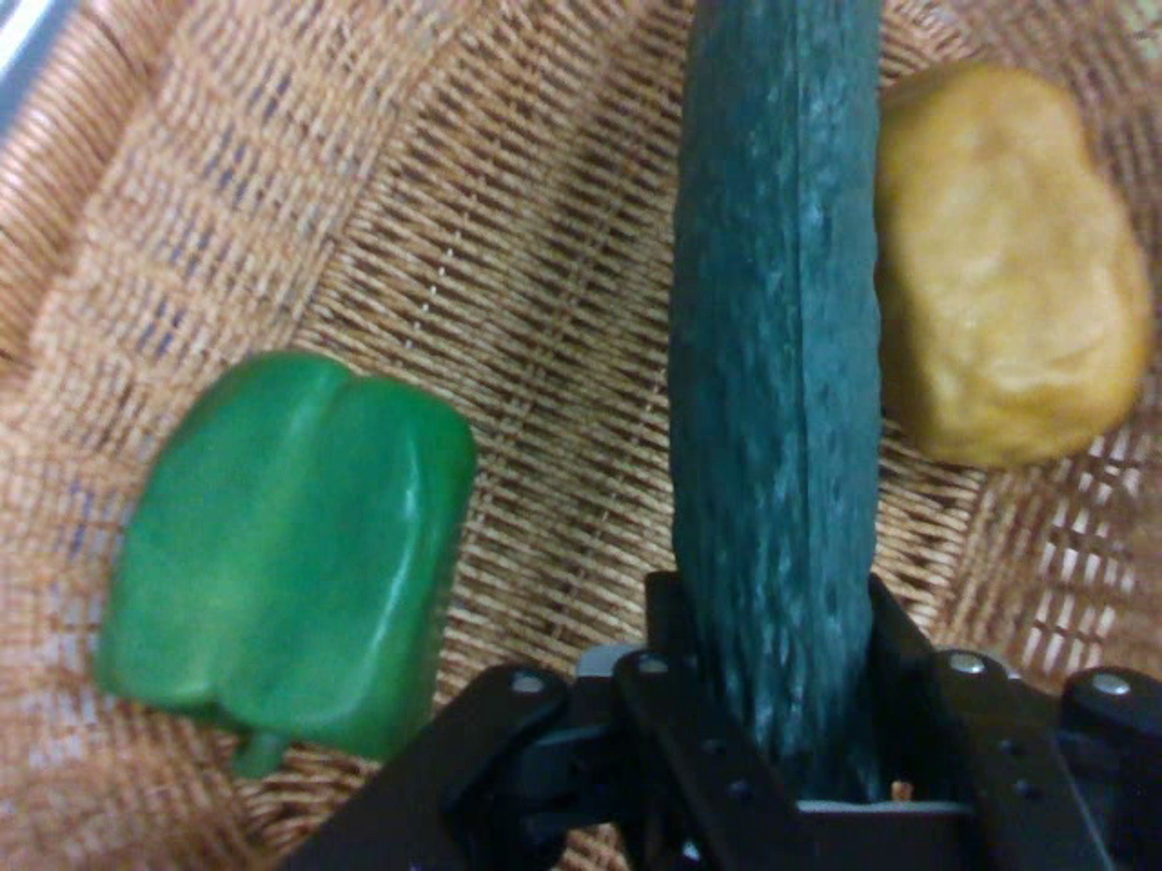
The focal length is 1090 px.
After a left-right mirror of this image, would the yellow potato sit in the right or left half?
Left

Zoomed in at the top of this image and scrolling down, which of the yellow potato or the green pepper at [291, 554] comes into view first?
The yellow potato

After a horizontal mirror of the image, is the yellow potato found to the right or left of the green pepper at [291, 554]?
Left

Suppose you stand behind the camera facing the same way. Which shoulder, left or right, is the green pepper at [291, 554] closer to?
Left

